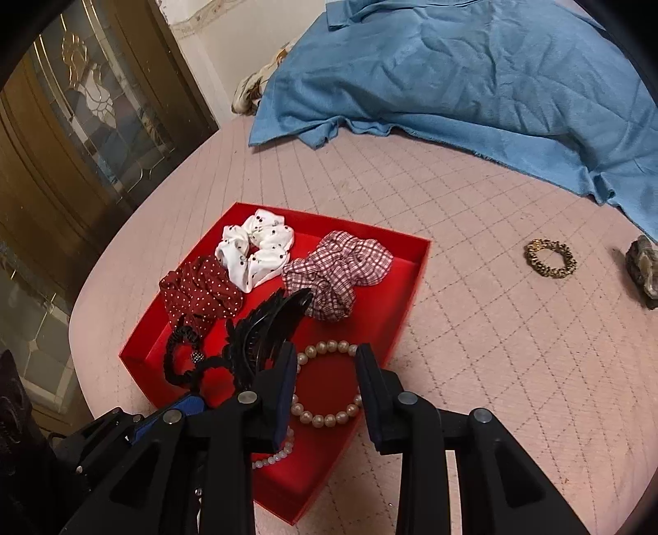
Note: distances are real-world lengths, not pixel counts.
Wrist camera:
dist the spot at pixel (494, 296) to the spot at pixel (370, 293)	116 millimetres.
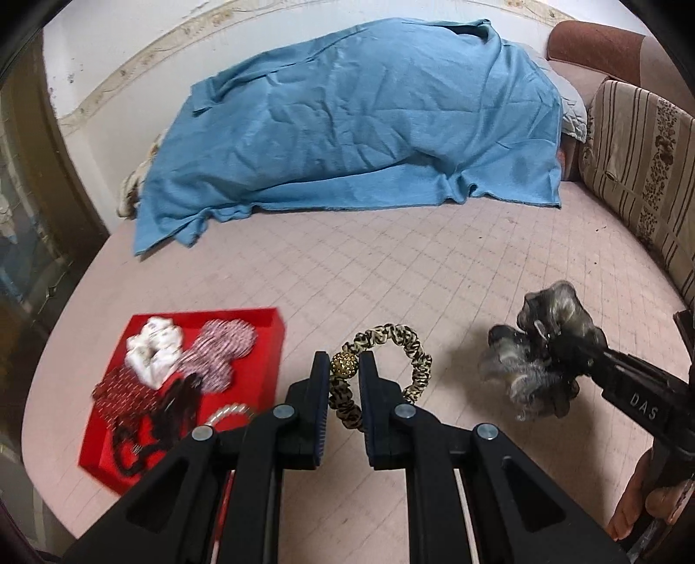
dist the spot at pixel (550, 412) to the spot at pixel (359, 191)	435 millimetres.
